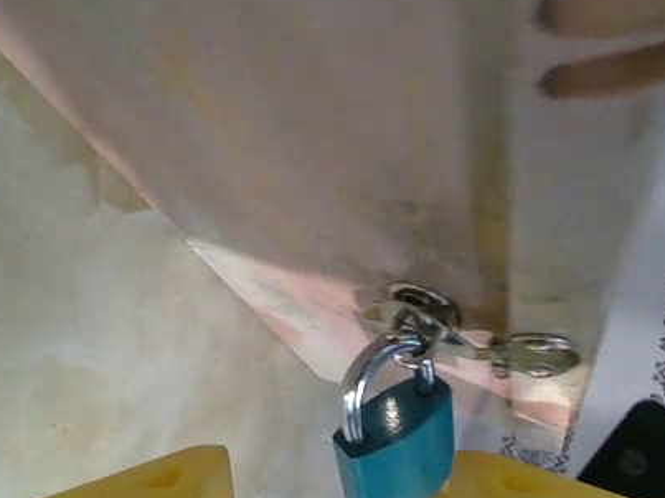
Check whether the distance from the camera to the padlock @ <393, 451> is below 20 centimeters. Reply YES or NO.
YES

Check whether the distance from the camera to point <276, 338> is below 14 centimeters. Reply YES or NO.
NO

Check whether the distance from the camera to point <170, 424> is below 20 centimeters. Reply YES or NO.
YES

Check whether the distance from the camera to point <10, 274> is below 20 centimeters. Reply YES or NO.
YES

